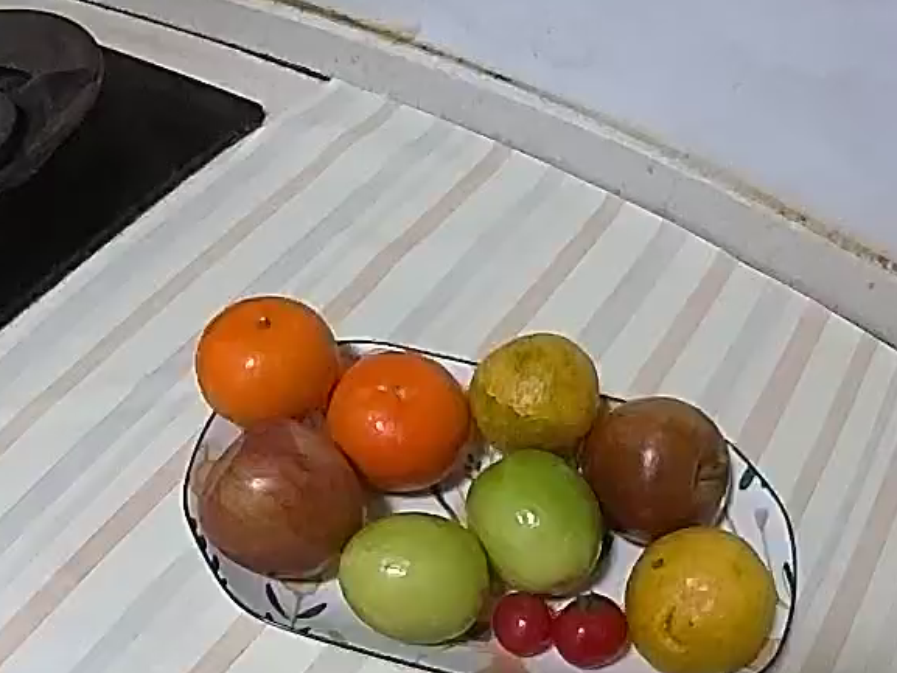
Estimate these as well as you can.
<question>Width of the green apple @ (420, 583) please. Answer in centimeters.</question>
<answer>Around 5.9 centimeters across.</answer>
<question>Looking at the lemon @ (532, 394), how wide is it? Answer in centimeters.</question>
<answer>5.6 centimeters wide.</answer>
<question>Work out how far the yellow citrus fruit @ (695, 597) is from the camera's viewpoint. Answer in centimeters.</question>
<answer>Somewhere near 34.3 centimeters.</answer>
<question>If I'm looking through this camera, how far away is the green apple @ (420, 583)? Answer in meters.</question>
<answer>Maybe 0.363 meters.</answer>
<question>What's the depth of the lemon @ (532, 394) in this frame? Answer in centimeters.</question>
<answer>It's about 39.4 centimeters away.</answer>
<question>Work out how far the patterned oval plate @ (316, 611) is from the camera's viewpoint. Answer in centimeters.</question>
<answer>It's 39.9 centimeters away.</answer>
